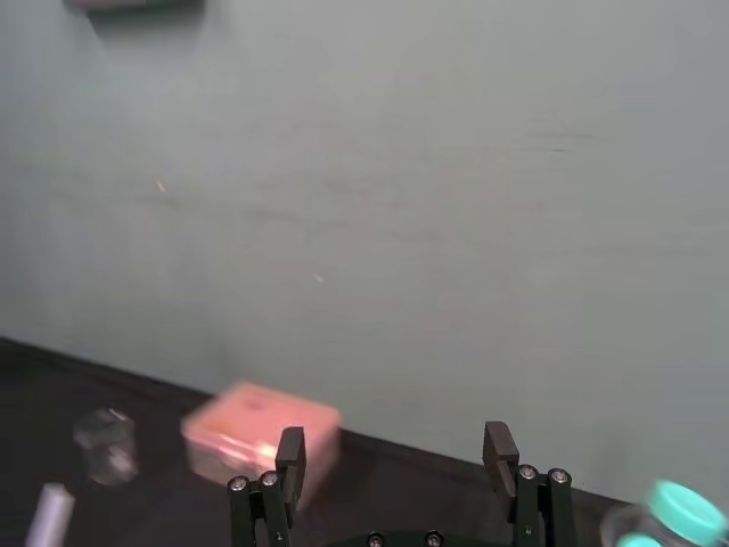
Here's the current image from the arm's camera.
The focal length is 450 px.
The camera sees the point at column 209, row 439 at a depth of 39.0 cm.
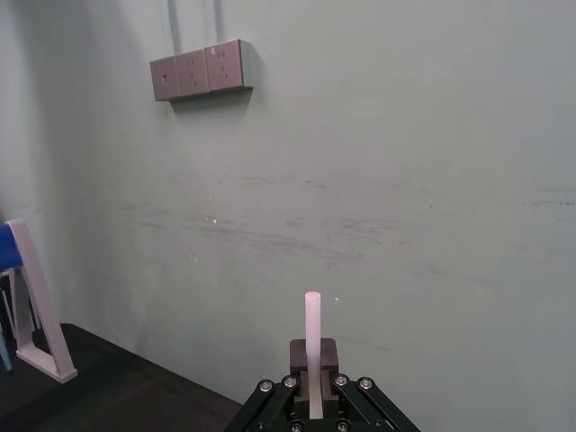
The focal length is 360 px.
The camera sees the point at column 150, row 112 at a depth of 89.4 cm.
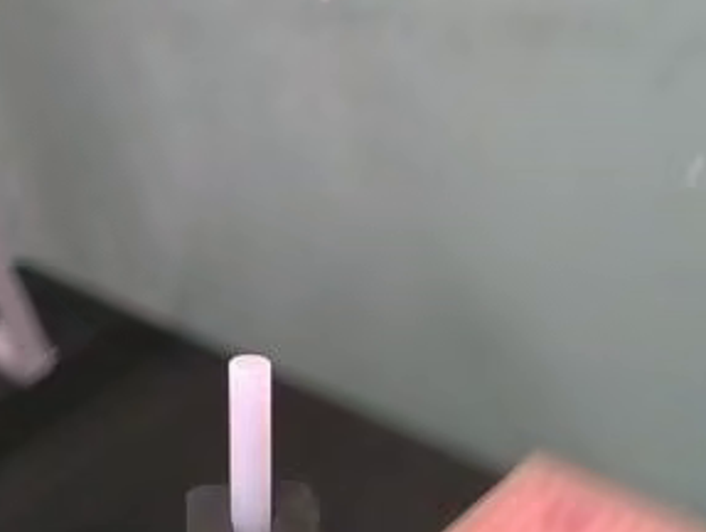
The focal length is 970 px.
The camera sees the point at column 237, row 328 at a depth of 125.5 cm.
